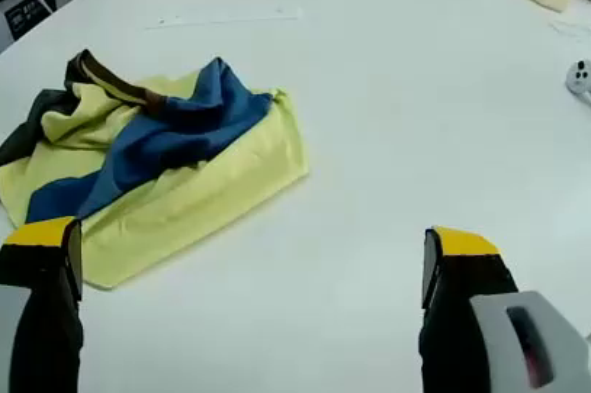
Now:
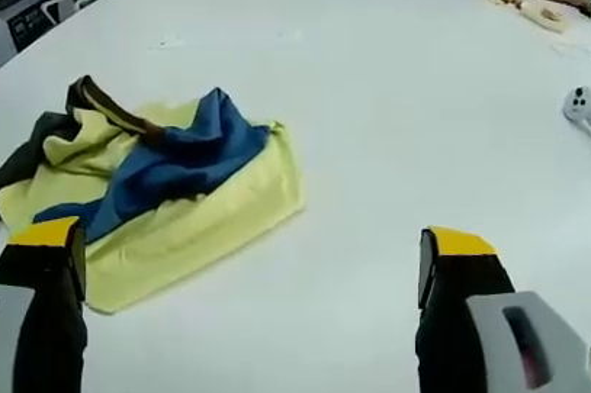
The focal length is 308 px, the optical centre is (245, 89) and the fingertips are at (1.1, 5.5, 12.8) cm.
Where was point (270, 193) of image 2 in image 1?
[274, 158]
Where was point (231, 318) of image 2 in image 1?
[235, 289]
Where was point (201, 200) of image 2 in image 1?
[202, 167]
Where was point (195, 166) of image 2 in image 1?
[196, 132]
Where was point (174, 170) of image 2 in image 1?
[175, 137]
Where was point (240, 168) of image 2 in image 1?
[242, 134]
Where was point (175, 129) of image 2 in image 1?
[176, 98]
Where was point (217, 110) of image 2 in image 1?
[217, 80]
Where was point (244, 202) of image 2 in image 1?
[247, 167]
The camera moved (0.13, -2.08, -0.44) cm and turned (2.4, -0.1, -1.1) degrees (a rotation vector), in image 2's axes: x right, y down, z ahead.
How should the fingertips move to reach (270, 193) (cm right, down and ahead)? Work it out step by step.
Match in image 1: (274, 158)
Lens distortion: too large to triangulate
Depth ≈ 25.7 cm
Right of the camera ≈ 2.2 cm
Down from the camera ≈ 9.1 cm
From the fingertips = (right, down, depth) − fingertips = (2.2, 9.1, 25.7) − (1.1, 5.5, 12.8) = (1.1, 3.6, 12.9) cm
Between the fingers? no
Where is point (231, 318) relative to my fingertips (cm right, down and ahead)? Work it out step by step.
Match in image 1: (235, 289)
Lens distortion: too large to triangulate
Depth ≈ 17.0 cm
Right of the camera ≈ -1.0 cm
Down from the camera ≈ 15.9 cm
From the fingertips = (right, down, depth) − fingertips = (-1.0, 15.9, 17.0) − (1.1, 5.5, 12.8) = (-2.1, 10.4, 4.2) cm
Between the fingers? no
